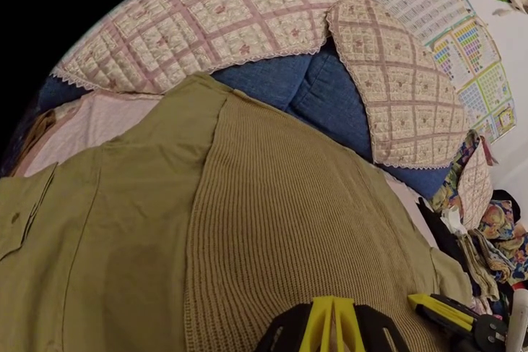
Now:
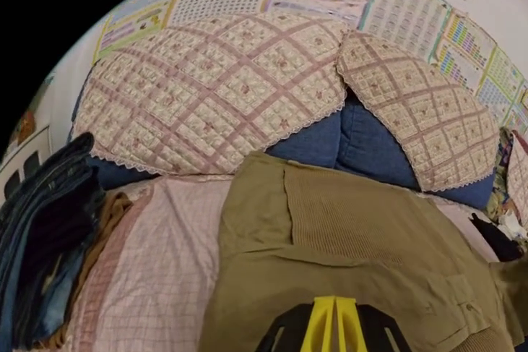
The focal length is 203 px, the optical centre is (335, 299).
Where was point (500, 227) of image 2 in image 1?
[442, 219]
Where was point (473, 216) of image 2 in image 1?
[419, 200]
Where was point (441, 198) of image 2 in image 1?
[390, 175]
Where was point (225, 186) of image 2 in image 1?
[152, 104]
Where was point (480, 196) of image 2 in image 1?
[430, 184]
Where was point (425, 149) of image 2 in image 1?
[389, 119]
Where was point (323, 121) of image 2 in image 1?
[288, 58]
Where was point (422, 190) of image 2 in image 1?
[373, 161]
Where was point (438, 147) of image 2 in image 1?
[402, 122]
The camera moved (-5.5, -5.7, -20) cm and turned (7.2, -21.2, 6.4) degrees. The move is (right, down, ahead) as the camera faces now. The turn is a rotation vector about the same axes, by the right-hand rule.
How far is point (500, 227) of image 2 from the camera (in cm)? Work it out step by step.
Same point in image 1: (442, 219)
Lens distortion: too large to triangulate
Depth by eye ≈ 212.7 cm
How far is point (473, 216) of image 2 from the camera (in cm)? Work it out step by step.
Same point in image 1: (419, 200)
Lens distortion: too large to triangulate
Depth by eye ≈ 180.7 cm
